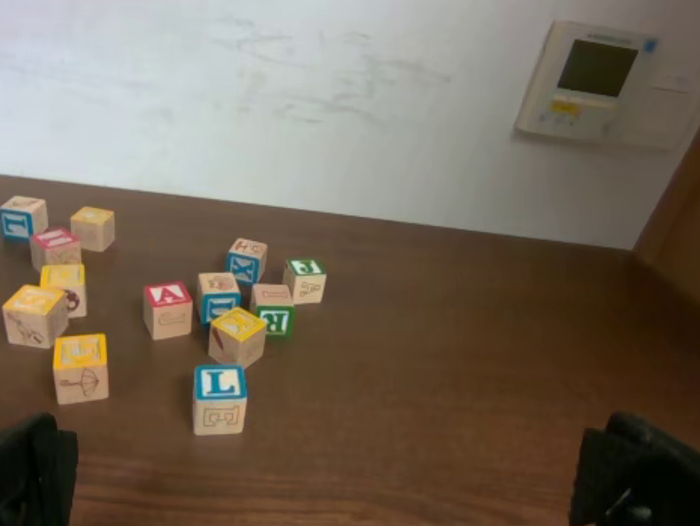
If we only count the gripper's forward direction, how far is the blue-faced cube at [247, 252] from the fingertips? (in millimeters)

Around 342 mm forward.

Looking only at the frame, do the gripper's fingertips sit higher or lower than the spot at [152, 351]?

In the frame, the gripper's fingertips appear lower than the spot at [152, 351].

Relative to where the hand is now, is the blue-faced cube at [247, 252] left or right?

Left, I think.

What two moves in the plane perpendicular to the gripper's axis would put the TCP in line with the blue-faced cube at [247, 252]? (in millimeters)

Go 52 mm left and 107 mm down.

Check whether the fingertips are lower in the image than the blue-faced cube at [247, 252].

Yes.

